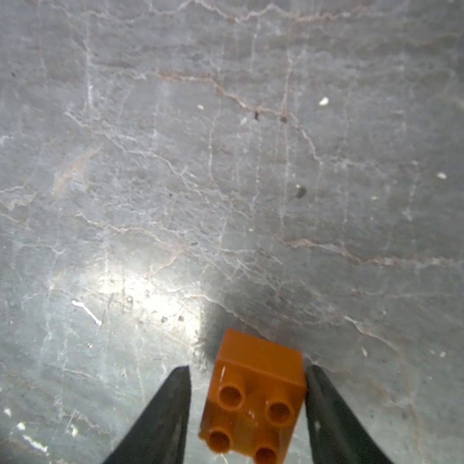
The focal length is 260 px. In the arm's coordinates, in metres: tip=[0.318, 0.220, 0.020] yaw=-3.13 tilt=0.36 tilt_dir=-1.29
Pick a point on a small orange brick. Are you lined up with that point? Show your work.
Small orange brick: at (256, 401)
Where the gripper would land: (247, 379)
Gap right in the image ≈ 0.004 m
Gap up in the image ≈ 0.000 m
Image right, in the arm's axes = (cos(yaw), sin(yaw)) = (cos(-3.13), sin(-3.13)) = (-1.000, -0.012)
Image up, in the arm's axes = (-sin(yaw), cos(yaw)) = (0.012, -1.000)
Move = gap right × image right + gap up × image up = 0.004 × (-1.000, -0.012) + 0.000 × (0.012, -1.000) = (-0.004, 0.000) m
Target = tip + move = (0.318, 0.220) + (-0.004, 0.000) = (0.314, 0.220) m
Length of the move = √((-0.004)² + 0.000²) = 0.004 m
Lined up (within 0.02 m)? 0.004 < 0.02, so yes
